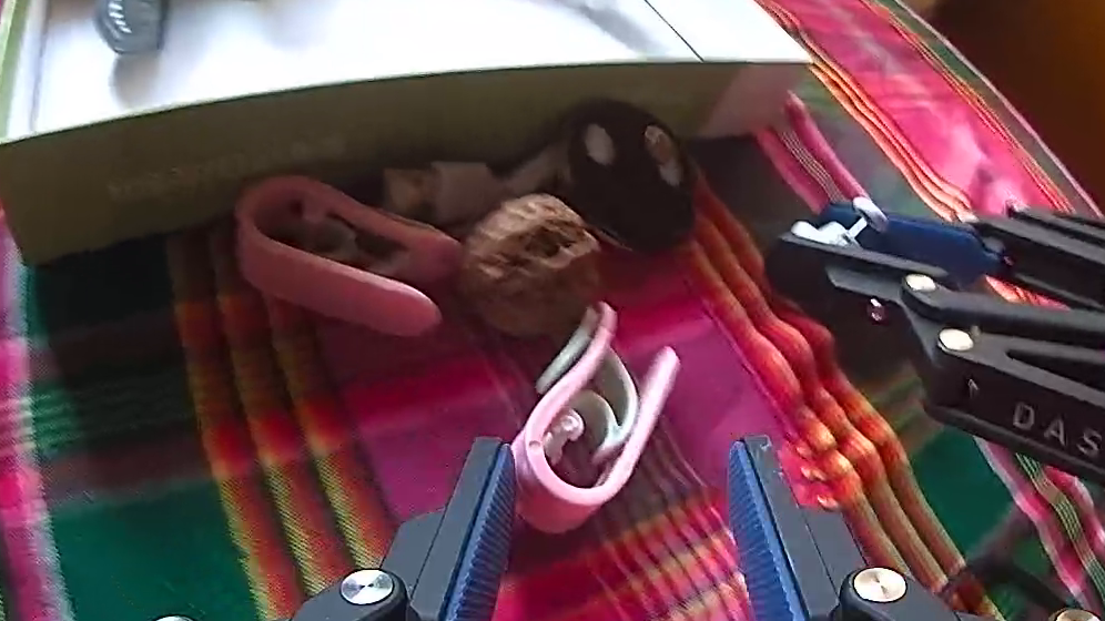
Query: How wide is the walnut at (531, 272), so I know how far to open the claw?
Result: I'd put it at 3.1 centimeters.
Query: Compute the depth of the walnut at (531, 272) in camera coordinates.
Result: That's 13.9 centimeters.
